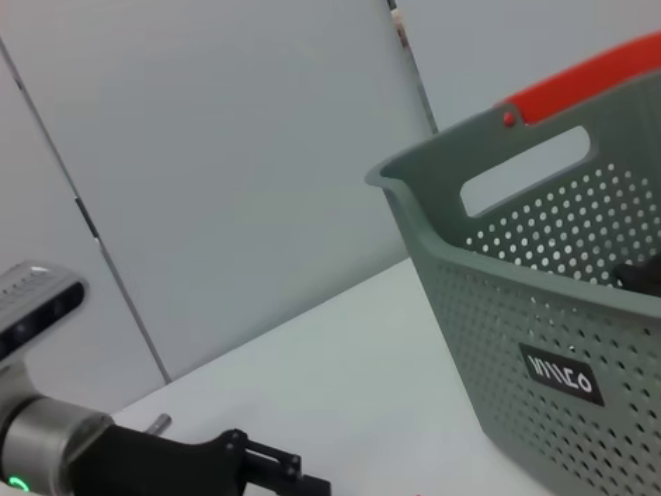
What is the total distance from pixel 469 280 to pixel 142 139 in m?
0.50

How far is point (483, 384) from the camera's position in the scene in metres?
0.51

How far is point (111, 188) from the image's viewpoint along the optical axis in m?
0.85

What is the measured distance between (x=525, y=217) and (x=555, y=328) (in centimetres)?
21.5

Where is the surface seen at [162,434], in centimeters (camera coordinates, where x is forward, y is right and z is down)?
(76.9, -15.1, 16.8)

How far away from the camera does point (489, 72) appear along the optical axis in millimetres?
833

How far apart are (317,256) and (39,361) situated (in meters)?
0.30

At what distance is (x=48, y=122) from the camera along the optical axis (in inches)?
32.25

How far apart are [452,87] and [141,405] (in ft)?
1.51

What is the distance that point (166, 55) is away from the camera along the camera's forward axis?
0.85 m

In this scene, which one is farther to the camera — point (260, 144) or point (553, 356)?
point (260, 144)

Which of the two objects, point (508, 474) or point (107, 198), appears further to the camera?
point (107, 198)

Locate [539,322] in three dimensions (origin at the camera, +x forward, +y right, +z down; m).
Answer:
(0.396, 0.097, 0.035)

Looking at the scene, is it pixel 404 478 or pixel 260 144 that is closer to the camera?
pixel 404 478

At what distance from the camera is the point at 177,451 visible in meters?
0.50

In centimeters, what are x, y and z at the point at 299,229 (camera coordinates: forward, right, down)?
(92.6, -3.4, -2.0)

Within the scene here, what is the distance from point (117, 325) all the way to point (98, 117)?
0.21 metres

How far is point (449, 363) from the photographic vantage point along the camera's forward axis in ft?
2.25

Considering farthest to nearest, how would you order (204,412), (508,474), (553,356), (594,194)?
(204,412), (594,194), (508,474), (553,356)

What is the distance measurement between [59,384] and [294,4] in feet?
1.49

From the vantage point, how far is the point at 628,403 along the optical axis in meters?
0.37

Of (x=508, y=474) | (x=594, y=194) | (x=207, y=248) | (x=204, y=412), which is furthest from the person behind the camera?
(x=207, y=248)

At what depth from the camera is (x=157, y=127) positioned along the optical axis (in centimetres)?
85.5
